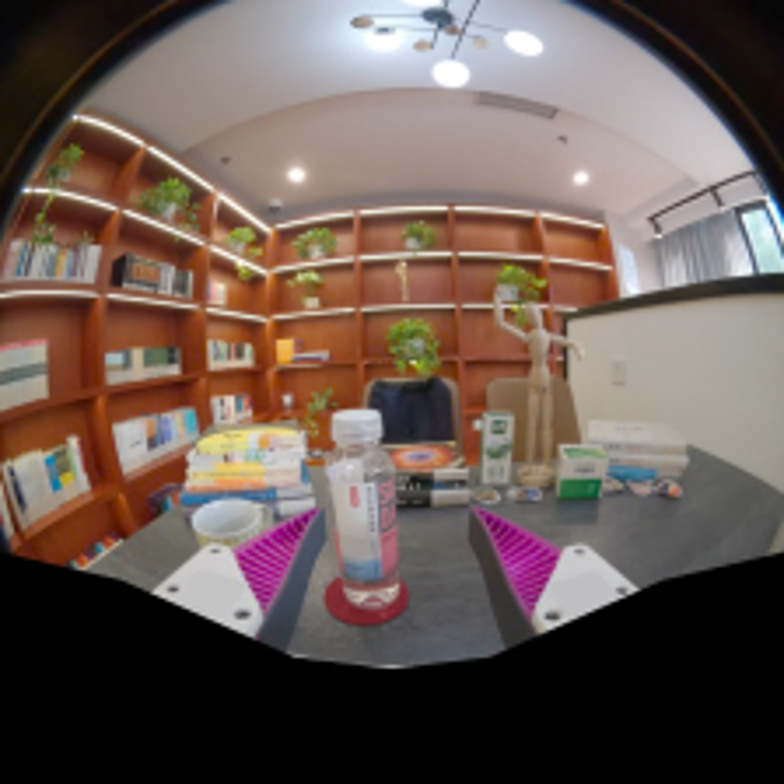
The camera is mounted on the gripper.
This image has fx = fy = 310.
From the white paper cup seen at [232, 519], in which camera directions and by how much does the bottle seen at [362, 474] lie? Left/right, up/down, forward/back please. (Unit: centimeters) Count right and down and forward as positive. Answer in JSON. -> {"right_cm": 15.3, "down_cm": -8.3, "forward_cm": -7.0}
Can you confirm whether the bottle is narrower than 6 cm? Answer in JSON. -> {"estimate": true}
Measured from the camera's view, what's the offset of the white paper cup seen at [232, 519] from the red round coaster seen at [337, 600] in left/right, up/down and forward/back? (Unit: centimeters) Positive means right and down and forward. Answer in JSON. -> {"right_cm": -12.0, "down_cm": -6.7, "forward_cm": 3.2}
